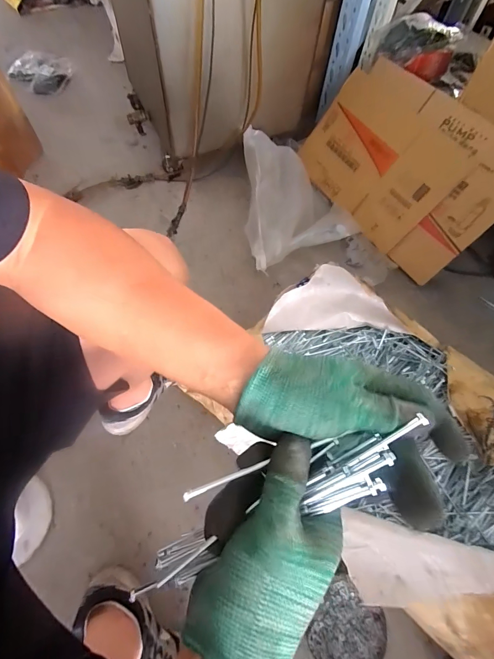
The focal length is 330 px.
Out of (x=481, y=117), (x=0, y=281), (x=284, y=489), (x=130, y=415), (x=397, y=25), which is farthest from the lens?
(x=397, y=25)

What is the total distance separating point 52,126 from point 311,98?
41.86 inches

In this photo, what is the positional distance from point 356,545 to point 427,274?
2.364 ft

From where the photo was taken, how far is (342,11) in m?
0.987

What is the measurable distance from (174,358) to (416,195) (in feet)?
3.042

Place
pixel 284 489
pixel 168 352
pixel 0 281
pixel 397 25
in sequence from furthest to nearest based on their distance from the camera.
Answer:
1. pixel 397 25
2. pixel 0 281
3. pixel 168 352
4. pixel 284 489

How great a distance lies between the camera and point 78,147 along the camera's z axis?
136.3 cm

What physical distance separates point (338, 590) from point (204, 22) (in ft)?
4.100

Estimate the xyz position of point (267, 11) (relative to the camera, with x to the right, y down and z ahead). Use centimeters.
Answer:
(5.3, -83.2, 82.2)

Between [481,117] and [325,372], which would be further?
[481,117]

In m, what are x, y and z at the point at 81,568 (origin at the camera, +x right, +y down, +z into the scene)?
(-0.311, 0.442, 0.642)

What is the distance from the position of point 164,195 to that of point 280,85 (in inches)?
21.24

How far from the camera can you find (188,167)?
3.523ft

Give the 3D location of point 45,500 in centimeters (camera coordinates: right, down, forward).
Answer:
(-42.6, 35.5, 71.1)

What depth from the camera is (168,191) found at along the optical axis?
3.998 ft

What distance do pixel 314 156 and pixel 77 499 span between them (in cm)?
117.7

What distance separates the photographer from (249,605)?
189mm

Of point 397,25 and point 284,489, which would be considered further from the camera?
point 397,25

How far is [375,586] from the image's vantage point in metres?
0.547

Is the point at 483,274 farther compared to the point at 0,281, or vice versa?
the point at 483,274

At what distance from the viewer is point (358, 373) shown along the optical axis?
0.244m

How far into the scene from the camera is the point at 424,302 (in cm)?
97.4

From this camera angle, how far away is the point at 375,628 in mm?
619
